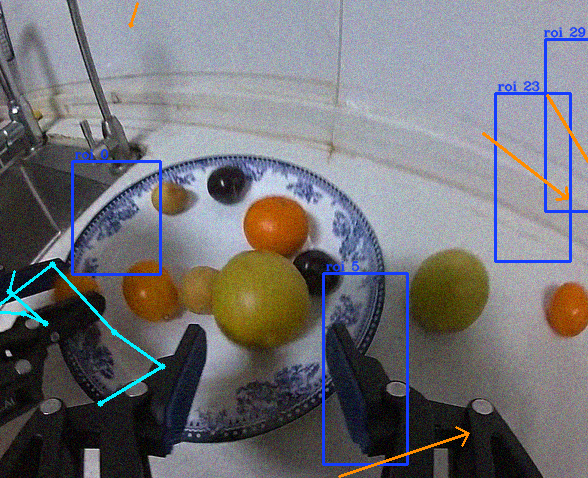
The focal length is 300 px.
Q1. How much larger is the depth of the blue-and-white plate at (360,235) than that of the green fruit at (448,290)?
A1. 5.4 centimeters

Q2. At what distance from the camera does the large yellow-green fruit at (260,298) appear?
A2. 12.9 centimeters

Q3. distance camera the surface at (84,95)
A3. 35.5 centimeters

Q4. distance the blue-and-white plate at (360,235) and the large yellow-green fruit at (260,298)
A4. 9.4 centimeters

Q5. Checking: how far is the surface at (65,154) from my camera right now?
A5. 33.3 centimeters

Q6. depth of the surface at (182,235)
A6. 20.6 centimeters

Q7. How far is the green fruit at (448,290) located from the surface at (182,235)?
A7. 17.5 centimeters

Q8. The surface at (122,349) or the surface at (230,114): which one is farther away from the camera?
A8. the surface at (230,114)

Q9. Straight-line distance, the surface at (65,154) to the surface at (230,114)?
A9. 26.3 centimeters

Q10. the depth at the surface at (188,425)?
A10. 11.6 centimeters

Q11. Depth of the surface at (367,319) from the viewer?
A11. 15.7 centimeters

